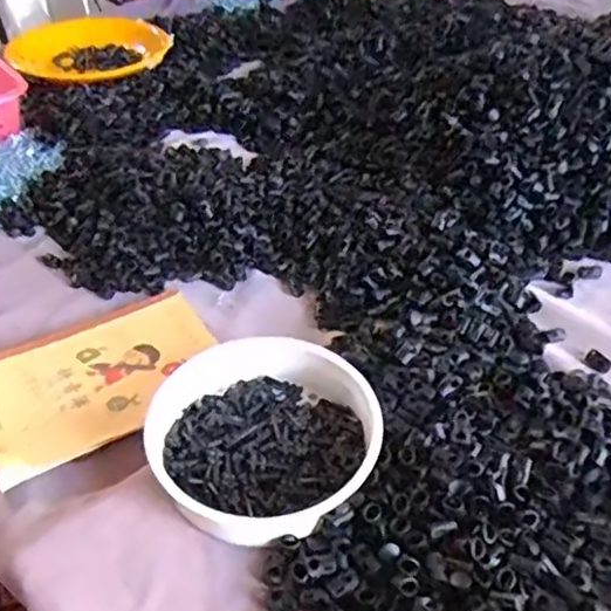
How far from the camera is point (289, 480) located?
48.8cm

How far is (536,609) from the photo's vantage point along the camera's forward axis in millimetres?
408

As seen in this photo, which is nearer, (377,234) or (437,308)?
(437,308)

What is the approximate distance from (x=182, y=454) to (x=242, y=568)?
0.312ft

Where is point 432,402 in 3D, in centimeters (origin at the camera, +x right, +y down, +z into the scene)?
(9.3, 7.1, 51.8)

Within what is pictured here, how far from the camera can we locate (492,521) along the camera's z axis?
1.461 ft

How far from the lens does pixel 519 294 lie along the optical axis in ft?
2.076

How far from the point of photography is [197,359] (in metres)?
0.535

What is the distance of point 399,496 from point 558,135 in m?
0.434

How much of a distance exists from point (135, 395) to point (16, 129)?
18.58 inches

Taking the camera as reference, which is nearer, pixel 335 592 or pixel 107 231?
pixel 335 592

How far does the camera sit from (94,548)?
1.535ft

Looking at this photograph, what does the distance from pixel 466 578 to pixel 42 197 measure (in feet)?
1.961

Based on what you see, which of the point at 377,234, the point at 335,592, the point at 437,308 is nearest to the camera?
the point at 335,592

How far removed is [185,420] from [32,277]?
282mm

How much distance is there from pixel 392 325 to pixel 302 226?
0.176 m

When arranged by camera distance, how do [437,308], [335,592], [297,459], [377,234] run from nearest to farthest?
1. [335,592]
2. [297,459]
3. [437,308]
4. [377,234]

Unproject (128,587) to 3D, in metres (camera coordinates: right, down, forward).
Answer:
(-0.116, 0.185, 0.445)

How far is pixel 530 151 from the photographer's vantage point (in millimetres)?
709

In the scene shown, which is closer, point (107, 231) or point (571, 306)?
point (571, 306)

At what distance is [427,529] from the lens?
0.443m

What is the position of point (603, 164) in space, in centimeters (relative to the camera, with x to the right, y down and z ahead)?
(28.8, -13.6, 70.4)

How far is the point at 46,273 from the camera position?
0.707m
